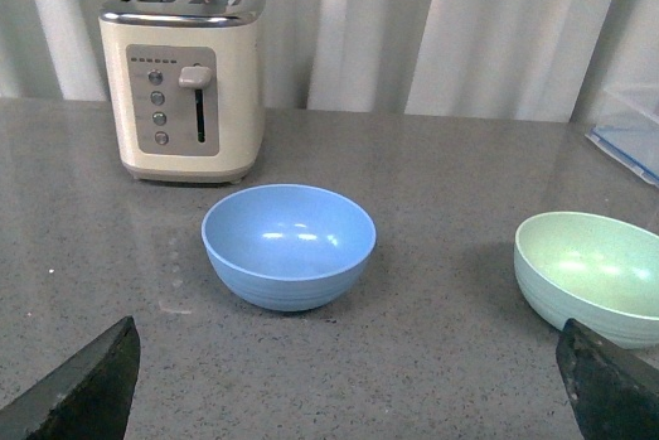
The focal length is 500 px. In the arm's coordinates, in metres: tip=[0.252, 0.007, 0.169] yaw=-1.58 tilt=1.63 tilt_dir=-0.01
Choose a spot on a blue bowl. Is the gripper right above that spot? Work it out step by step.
Blue bowl: pixel (289, 246)
Where the gripper would land: below the picture
Error right in the picture ≈ -0.012 m
Error up in the picture ≈ 0.309 m
Picture right, in the arm's axes = (cos(yaw), sin(yaw)) = (cos(-1.58), sin(-1.58)) = (-0.009, -1.000)
Picture up, in the arm's axes = (-sin(yaw), cos(yaw)) = (1.000, -0.009)
Move = error right × picture right + error up × picture up = -0.012 × (-0.009, -1.000) + 0.309 × (1.000, -0.009) = (0.309, 0.009) m
Target = tip + move = (0.252, 0.007) + (0.309, 0.009) = (0.561, 0.016) m
Distance to move = √(0.309² + 0.009²) = 0.309 m
Lined up (within 0.02 m)? 0.309 ≥ 0.02, so no
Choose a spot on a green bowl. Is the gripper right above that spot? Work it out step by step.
Green bowl: pixel (605, 276)
Where the gripper would land: below the picture
Error right in the picture ≈ 0.250 m
Error up in the picture ≈ 0.271 m
Picture right, in the arm's axes = (cos(yaw), sin(yaw)) = (cos(-1.58), sin(-1.58)) = (-0.009, -1.000)
Picture up, in the arm's axes = (-sin(yaw), cos(yaw)) = (1.000, -0.009)
Move = error right × picture right + error up × picture up = 0.250 × (-0.009, -1.000) + 0.271 × (1.000, -0.009) = (0.269, -0.252) m
Target = tip + move = (0.252, 0.007) + (0.269, -0.252) = (0.521, -0.245) m
Distance to move = √(0.269² + (-0.252)²) = 0.369 m
Lined up (within 0.02 m)? 0.369 ≥ 0.02, so no
